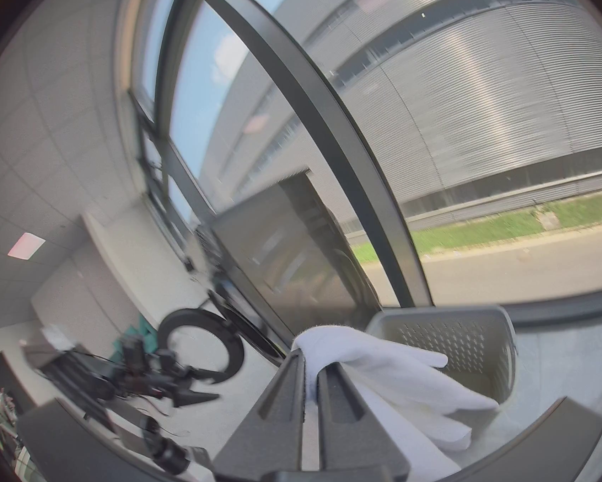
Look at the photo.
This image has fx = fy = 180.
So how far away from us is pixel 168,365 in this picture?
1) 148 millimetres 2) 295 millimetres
2)
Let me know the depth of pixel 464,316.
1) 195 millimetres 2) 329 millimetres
2)
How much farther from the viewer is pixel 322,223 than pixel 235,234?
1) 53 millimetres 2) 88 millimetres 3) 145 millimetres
3)
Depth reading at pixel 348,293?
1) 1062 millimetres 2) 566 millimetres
2)
